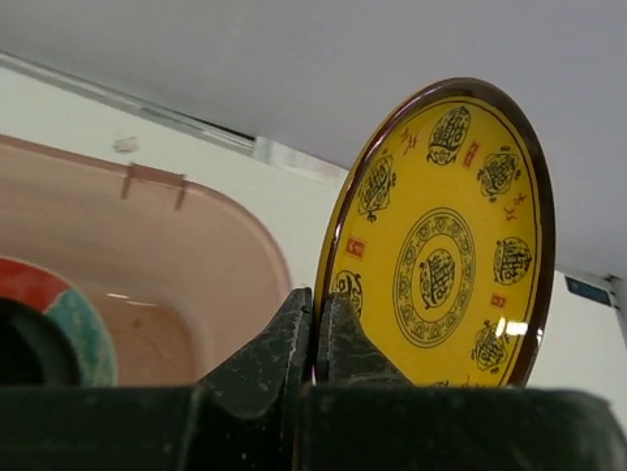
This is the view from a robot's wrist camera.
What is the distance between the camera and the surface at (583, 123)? 652 millimetres
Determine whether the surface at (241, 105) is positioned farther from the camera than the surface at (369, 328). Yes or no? yes
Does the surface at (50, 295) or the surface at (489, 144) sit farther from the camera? the surface at (50, 295)
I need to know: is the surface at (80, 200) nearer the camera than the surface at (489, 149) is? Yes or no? no
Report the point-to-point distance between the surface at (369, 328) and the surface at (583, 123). 609 millimetres
